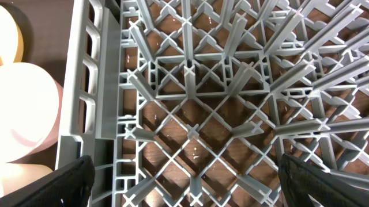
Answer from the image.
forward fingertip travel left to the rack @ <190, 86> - 11.2 centimeters
